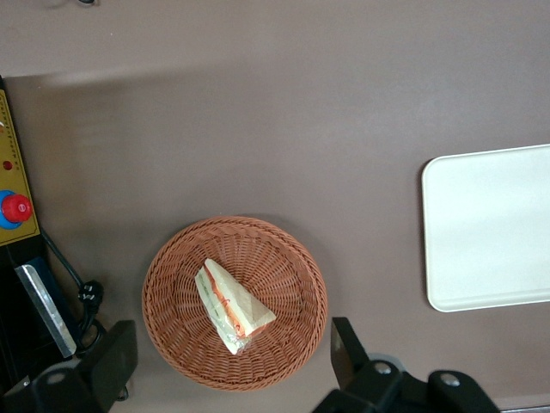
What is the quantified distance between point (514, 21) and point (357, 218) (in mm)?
380

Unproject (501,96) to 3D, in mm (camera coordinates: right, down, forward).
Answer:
(353, -180, 522)

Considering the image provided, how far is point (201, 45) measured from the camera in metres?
0.518

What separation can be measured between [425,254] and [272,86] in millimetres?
374

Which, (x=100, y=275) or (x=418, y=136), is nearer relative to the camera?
(x=418, y=136)

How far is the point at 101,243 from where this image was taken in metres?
0.568

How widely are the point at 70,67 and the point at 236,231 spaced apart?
0.371 metres

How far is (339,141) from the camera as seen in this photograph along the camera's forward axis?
0.536 metres

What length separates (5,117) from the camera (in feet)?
1.677

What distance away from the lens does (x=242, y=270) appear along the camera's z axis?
0.553 metres

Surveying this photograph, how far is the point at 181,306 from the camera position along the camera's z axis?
0.568 meters

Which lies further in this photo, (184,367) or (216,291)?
(184,367)

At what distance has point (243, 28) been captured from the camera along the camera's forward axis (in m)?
0.514

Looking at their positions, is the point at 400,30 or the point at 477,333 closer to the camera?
the point at 400,30

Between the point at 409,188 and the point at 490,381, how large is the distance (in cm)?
38.5

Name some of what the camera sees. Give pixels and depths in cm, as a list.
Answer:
- round reddish-brown wicker basket (171, 284): 55.6 cm
- sandwich (231, 306): 47.8 cm
- red button (16, 212): 48.3 cm
- beige tray (490, 224): 54.9 cm

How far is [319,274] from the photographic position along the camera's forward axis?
20.11 inches

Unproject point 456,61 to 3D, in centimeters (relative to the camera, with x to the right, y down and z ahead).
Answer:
(27.9, -23.3, 51.5)
